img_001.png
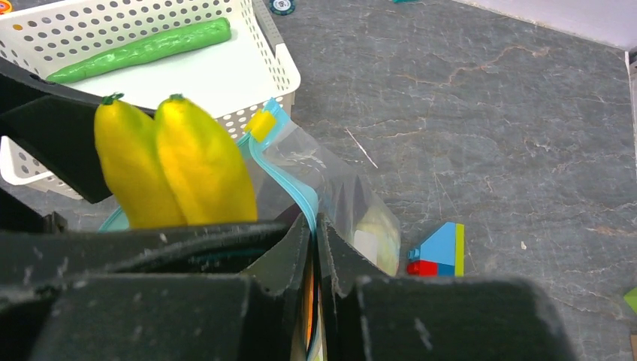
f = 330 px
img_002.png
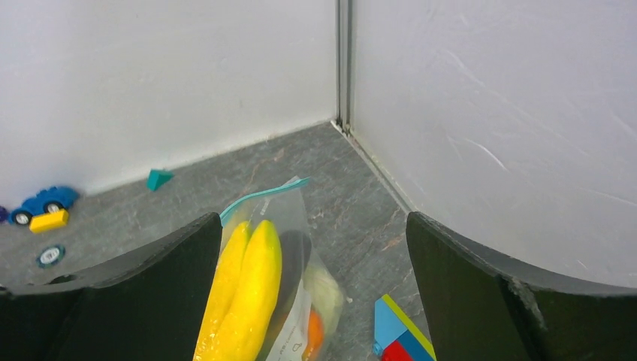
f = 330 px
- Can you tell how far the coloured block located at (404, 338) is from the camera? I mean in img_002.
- 37.2 centimeters
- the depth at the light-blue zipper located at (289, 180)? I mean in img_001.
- 13.9 centimeters
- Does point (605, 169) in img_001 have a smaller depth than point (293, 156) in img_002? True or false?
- true
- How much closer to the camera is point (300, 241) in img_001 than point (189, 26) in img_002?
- 40.3 centimeters
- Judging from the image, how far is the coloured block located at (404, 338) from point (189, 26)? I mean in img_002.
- 53.9 centimeters
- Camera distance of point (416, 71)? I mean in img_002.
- 45.8 centimeters
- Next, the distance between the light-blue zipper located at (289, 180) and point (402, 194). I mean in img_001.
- 28.8 centimeters
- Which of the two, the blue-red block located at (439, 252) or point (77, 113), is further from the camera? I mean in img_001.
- the blue-red block located at (439, 252)
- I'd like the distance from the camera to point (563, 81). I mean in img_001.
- 48.5 centimeters
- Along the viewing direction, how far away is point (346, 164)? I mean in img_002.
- 61.3 centimeters
